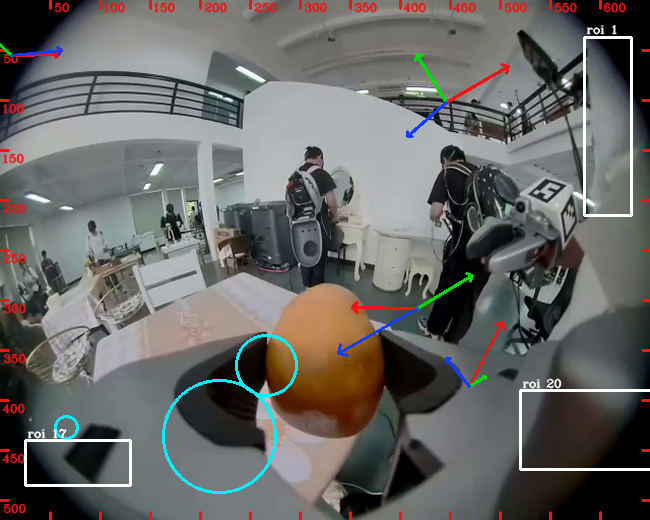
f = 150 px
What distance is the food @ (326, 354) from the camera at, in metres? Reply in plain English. About 0.06 meters from the camera.
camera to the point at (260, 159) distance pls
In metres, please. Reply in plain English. Somewhere near 2.69 meters.
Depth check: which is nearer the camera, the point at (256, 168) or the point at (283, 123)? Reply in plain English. That's the point at (283, 123).
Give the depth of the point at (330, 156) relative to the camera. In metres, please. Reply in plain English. That's 2.16 meters.
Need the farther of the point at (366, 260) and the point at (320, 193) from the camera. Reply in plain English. The farther one is the point at (366, 260).
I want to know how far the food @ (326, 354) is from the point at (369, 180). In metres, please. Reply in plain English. Roughly 2.42 meters in a straight line.
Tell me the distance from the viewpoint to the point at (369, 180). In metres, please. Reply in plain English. Estimated at 2.06 meters.
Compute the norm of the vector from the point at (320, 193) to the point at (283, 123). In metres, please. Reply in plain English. I get 2.21 meters.
